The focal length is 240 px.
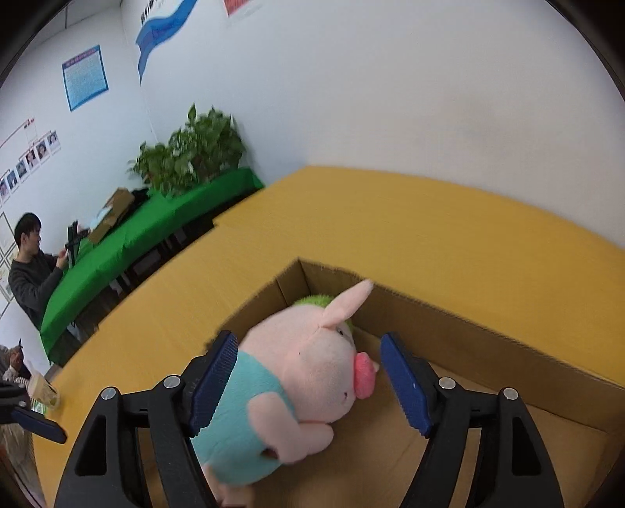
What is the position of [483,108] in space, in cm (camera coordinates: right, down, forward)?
(36.4, -33.9, 31.3)

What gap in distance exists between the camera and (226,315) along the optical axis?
314 mm

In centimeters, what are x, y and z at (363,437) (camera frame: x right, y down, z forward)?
(4.5, 13.9, 16.1)

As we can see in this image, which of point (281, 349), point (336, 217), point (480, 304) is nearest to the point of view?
point (281, 349)

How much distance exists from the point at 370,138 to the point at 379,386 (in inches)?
23.56

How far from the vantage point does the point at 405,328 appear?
7.35 inches

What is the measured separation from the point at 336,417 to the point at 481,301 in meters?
0.219

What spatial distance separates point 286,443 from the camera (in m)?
0.114

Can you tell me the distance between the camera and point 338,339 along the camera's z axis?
0.154 m

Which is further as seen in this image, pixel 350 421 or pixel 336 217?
pixel 336 217

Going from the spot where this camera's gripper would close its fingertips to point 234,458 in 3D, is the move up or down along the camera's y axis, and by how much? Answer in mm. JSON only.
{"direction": "down", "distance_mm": 71}

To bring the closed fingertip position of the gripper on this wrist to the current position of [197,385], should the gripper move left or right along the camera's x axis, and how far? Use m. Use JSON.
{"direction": "left", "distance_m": 0.040}

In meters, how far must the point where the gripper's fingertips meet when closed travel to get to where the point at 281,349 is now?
0.034

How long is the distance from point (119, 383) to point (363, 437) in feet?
1.151

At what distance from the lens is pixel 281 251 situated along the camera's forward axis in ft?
1.323

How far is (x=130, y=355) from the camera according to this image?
11.55 inches

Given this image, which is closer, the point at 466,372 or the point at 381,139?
the point at 466,372

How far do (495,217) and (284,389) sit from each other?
46.3 cm

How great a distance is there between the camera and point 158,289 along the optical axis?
411 mm

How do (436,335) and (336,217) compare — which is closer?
(436,335)

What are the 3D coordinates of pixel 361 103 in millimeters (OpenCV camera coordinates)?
(137, -433, 504)

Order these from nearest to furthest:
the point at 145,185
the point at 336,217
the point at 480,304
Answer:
the point at 480,304, the point at 336,217, the point at 145,185

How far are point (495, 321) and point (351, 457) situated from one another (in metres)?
0.208

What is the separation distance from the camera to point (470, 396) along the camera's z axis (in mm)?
61

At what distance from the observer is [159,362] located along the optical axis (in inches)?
10.66

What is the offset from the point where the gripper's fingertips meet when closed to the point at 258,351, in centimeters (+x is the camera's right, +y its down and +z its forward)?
(-3.5, 1.9, 2.4)

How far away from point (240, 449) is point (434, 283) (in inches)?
10.79
